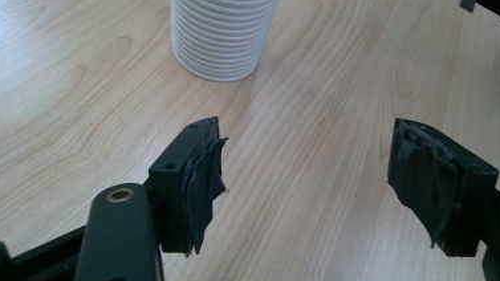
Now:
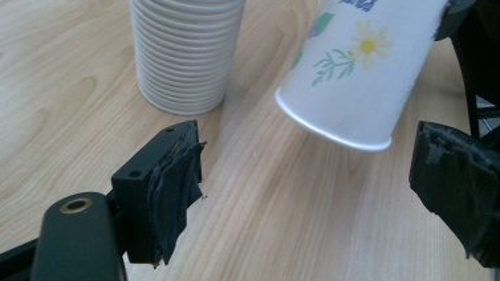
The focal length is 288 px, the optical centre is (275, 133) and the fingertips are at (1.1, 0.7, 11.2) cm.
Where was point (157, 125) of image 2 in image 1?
[189, 89]
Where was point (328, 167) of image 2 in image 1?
[358, 146]
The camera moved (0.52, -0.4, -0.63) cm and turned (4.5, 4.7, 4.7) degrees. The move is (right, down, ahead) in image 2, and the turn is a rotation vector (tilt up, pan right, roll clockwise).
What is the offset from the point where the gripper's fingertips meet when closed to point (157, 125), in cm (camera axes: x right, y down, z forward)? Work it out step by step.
In image 1: (189, 89)
Lens distortion: small
With the camera's turn undone = (189, 89) rotated by (-4.5, -4.7, -4.7) degrees = (161, 119)
Disparity in y = 119 - 125 = -6 px, too small to triangulate
Depth ≈ 21.7 cm
Right of the camera = (x - centre x) · depth / focal length = (157 - 275) · 21.7 / 288 = -8.9 cm
Down from the camera = (y - centre y) · depth / focal length = (125 - 133) · 21.7 / 288 = -0.6 cm
Offset = (right, down, depth) - fingertips = (-8.9, -0.6, 21.7) - (1.1, 0.7, 11.2) = (-10.0, -1.3, 10.5) cm
Between the fingers? no
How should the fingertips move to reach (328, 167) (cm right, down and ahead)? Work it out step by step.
In image 1: (358, 146)
Lens distortion: small
With the camera's turn undone = (358, 146) rotated by (-4.5, -4.7, -4.7) degrees = (335, 162)
Disparity in x = 335 - 328 = 7 px, too small to triangulate
Depth ≈ 23.8 cm
Right of the camera = (x - centre x) · depth / focal length = (328 - 275) · 23.8 / 288 = 4.4 cm
Down from the camera = (y - centre y) · depth / focal length = (167 - 133) · 23.8 / 288 = 2.8 cm
Offset = (right, down, depth) - fingertips = (4.4, 2.8, 23.8) - (1.1, 0.7, 11.2) = (3.3, 2.1, 12.6) cm
Between the fingers? no
